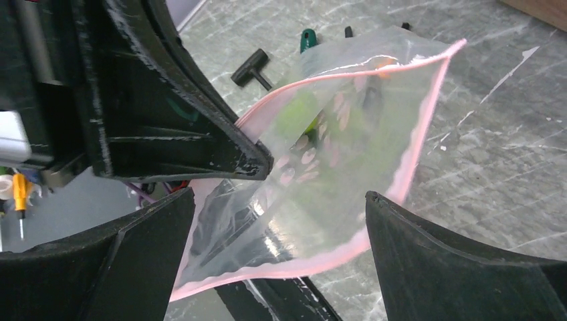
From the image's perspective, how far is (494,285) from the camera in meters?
0.05

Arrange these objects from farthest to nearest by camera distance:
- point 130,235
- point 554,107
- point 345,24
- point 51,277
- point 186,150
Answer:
point 345,24 → point 554,107 → point 186,150 → point 130,235 → point 51,277

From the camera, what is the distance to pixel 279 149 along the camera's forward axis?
0.17 meters

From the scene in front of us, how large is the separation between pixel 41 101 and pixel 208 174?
7.7 cm

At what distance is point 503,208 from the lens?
0.35 meters

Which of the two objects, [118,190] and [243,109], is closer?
[243,109]

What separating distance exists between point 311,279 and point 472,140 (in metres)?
0.28

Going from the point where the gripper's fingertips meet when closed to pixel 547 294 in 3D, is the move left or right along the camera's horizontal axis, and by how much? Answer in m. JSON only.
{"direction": "right", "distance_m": 0.048}

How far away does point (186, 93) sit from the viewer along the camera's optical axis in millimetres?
132

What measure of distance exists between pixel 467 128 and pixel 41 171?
42.9 cm

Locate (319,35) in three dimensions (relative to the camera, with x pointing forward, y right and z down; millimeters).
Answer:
(482, 51, -205)

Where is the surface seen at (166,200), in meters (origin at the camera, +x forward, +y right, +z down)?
(0.123, -0.052, 0.017)

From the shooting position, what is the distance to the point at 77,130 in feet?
0.43

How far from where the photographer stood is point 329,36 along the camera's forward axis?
0.47 metres

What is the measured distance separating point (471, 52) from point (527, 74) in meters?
0.07

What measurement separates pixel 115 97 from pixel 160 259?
0.07 meters

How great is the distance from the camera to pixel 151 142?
0.483ft

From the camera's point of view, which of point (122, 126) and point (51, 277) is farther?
point (122, 126)

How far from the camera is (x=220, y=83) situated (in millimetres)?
530

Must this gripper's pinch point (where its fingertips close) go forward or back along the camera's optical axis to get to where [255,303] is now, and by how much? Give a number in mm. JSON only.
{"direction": "forward", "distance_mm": 269}

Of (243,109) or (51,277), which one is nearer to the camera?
(51,277)

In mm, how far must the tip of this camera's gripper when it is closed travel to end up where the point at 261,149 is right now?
29

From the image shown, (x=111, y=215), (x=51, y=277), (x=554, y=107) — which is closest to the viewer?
(x=51, y=277)

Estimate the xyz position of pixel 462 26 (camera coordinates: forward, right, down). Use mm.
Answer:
(408, 247, -189)

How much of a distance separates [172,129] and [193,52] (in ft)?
1.58

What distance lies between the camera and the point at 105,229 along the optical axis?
9.1 cm

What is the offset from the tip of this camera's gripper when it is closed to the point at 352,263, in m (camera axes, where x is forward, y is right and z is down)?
(0.242, 0.092, 0.122)
